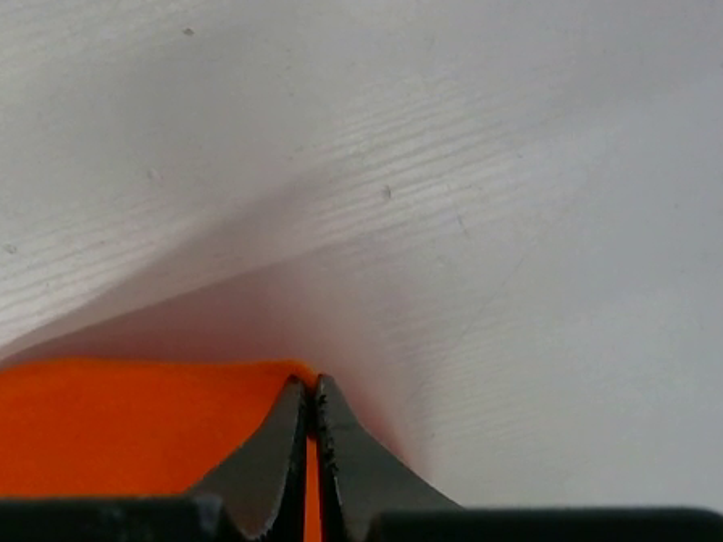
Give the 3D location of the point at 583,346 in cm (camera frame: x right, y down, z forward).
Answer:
(7.8, 2.7, 22.8)

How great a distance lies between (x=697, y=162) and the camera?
20.1 cm

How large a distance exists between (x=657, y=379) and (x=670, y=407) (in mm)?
16

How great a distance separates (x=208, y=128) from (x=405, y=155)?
0.056 m

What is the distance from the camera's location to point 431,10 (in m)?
0.169

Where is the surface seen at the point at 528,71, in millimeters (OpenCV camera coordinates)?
(46, -55, 180)

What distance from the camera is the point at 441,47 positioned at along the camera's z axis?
0.174 meters

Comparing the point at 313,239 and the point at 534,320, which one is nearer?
the point at 313,239

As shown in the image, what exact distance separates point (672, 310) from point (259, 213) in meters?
0.147

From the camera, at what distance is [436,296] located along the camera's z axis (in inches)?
8.23

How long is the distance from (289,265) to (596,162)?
9.7 cm

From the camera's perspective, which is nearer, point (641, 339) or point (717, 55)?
point (717, 55)

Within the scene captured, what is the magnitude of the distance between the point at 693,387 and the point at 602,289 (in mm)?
64

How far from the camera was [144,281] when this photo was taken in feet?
0.626

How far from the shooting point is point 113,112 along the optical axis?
0.549ft

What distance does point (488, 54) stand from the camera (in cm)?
17.7

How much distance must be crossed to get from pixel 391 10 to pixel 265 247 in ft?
0.246

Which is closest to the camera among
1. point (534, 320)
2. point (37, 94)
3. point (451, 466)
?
point (37, 94)

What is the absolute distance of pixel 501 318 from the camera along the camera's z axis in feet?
0.712

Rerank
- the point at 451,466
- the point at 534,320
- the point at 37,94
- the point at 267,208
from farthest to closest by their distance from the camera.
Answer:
the point at 451,466, the point at 534,320, the point at 267,208, the point at 37,94

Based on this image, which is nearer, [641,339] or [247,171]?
[247,171]

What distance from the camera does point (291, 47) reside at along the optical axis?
16.7cm

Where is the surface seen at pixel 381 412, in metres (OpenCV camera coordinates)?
(0.007, 0.051, 0.228)
